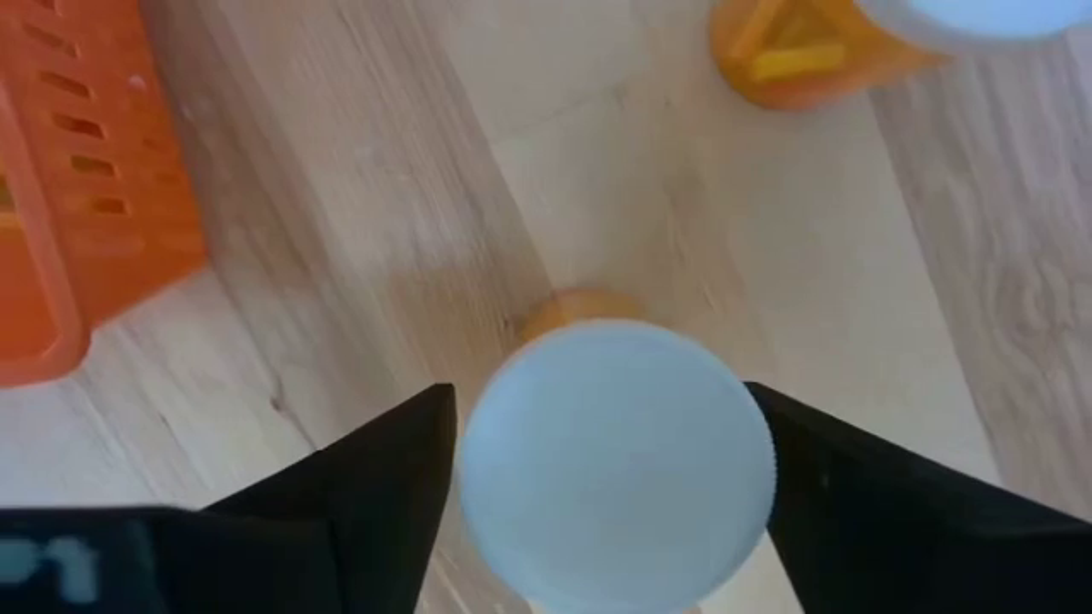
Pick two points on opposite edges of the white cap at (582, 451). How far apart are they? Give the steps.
Real span ≈ 4.4 cm
Endpoints: (485, 391), (749, 555)
Apparent span = sqrt((749 - 485)^2 + (555 - 391)^2) = 311 px
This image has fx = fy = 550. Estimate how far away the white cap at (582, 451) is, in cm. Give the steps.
Depth = focal length * real span / apparent span = 550 * 4.4 / 311 = 7.8 cm
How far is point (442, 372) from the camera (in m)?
0.143
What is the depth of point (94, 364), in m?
0.143
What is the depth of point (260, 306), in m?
0.140
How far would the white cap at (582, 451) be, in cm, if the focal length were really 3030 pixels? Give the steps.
Depth = focal length * real span / apparent span = 3030 * 4.4 / 311 = 42.9 cm
